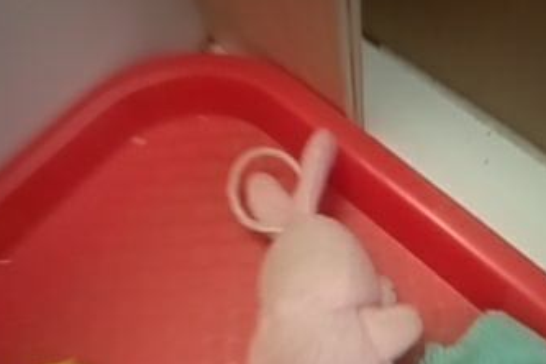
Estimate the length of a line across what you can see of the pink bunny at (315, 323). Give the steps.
True span ≈ 4.5 cm
Edge pixels: (257, 325), (422, 322)
Apparent span = √((422 − 257)² + (325 − 322)²) = 165 px
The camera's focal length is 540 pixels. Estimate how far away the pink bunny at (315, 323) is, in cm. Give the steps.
Distance = focal length × true span / apparent span = 540 × 4.5 / 165 = 14.7 cm
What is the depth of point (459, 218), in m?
0.16
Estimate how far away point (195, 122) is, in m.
0.20
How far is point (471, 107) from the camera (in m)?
0.19
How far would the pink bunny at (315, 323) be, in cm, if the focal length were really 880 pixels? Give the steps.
Distance = focal length × true span / apparent span = 880 × 4.5 / 165 = 24.0 cm
